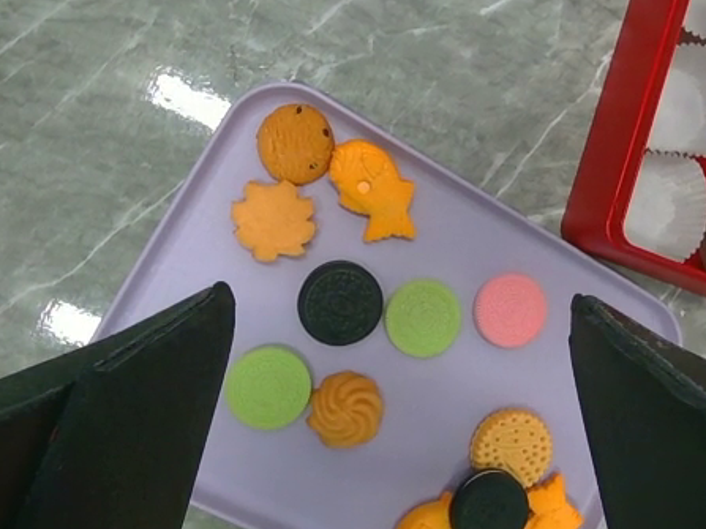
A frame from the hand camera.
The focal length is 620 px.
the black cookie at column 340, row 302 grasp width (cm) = 4.5
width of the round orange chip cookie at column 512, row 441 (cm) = 4.9
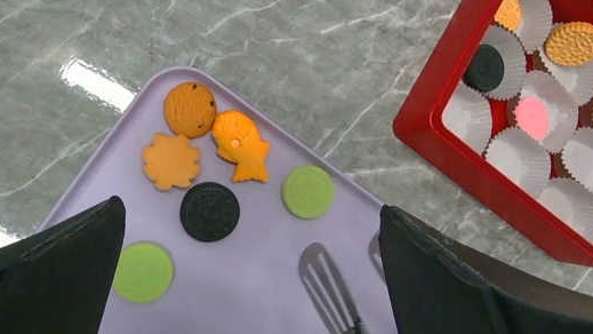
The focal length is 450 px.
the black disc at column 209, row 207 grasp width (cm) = 4.5
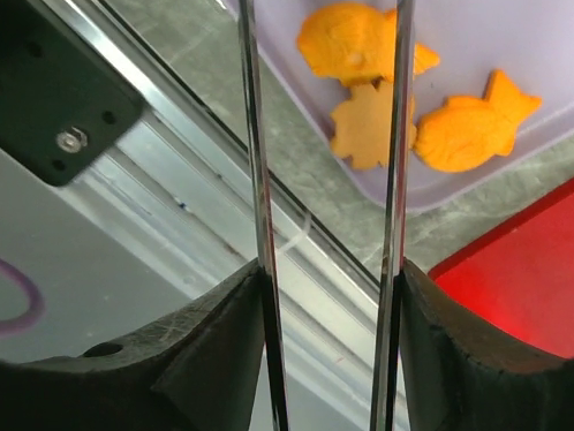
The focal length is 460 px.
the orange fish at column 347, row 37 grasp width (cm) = 4.3
